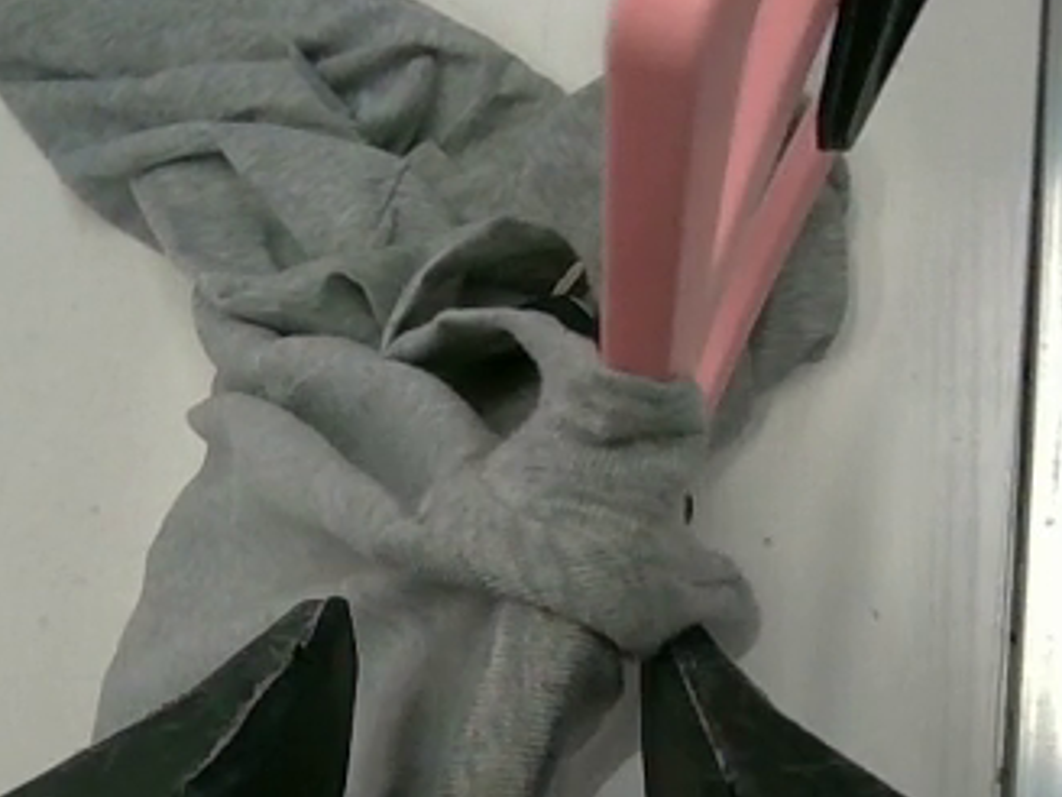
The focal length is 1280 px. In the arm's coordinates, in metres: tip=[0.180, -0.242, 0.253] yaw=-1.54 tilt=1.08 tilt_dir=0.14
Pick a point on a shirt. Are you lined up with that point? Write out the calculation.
Shirt: at (344, 293)
Going straight down, the gripper lands at: (496, 641)
Gap right in the picture ≈ -0.091 m
Gap up in the picture ≈ 0.116 m
Picture right, in the arm's axes = (cos(yaw), sin(yaw)) = (cos(-1.54), sin(-1.54)) = (0.031, -1.000)
Picture up, in the arm's axes = (-sin(yaw), cos(yaw)) = (1.000, 0.031)
Move = gap right × picture right + gap up × picture up = -0.091 × (0.031, -1.000) + 0.116 × (1.000, 0.031) = (0.113, 0.095) m
Goal = tip + move = (0.180, -0.242) + (0.113, 0.095) = (0.293, -0.147) m
Distance to move = √(0.113² + 0.095²) = 0.148 m
Lined up (within 0.02 m)? 0.148 ≥ 0.02, so no
